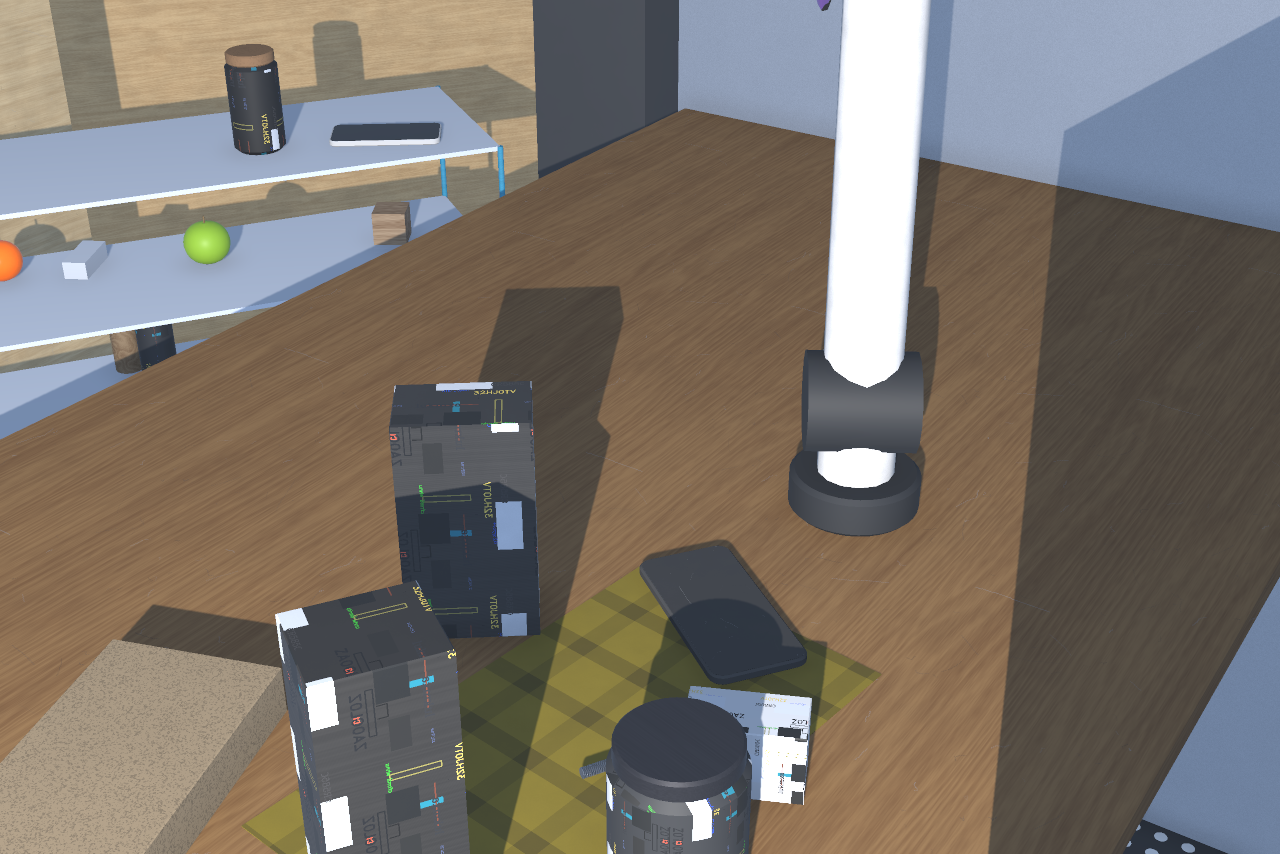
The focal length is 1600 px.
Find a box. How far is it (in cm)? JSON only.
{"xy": [468, 503], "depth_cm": 112.4}
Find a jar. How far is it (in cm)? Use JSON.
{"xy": [678, 780], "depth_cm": 89.8}
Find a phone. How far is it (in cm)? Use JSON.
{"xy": [722, 615], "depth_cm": 119.3}
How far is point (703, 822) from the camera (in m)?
0.91
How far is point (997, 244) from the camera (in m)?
1.84
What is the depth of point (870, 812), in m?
1.02
